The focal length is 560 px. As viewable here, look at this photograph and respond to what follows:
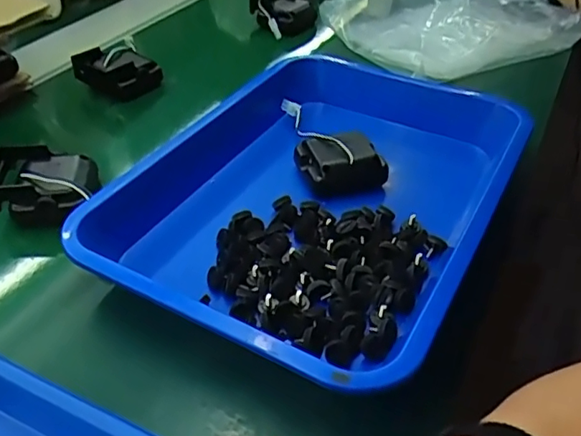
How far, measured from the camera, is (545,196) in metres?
0.900

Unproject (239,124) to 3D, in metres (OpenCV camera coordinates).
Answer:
(-0.053, -0.099, 0.595)

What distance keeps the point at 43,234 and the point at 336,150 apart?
257 millimetres

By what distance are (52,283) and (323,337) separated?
212mm

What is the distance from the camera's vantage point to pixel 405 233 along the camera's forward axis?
17.90 inches

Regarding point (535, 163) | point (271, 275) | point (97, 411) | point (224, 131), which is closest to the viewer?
point (97, 411)

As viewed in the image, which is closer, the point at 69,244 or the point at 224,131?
the point at 69,244

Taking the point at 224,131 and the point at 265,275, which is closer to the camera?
the point at 265,275

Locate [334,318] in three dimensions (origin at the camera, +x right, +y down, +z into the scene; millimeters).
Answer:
(29, 67, 377)

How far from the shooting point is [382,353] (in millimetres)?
365

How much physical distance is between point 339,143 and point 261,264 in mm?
143

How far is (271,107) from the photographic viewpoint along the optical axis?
23.23 inches

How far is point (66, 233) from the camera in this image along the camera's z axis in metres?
0.387

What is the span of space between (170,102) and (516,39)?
80.2 centimetres

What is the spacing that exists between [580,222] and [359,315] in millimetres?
728

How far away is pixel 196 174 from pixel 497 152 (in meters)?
0.308

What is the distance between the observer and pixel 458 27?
760mm

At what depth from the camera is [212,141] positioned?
1.962ft

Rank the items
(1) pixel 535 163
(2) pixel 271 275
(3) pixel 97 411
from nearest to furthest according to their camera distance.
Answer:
(3) pixel 97 411 → (2) pixel 271 275 → (1) pixel 535 163

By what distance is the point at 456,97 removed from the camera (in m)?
0.551

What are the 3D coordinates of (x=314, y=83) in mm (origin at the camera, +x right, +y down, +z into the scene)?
(25, -142, 596)

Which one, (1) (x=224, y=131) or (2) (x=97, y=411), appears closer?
(2) (x=97, y=411)

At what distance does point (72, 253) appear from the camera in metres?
0.381
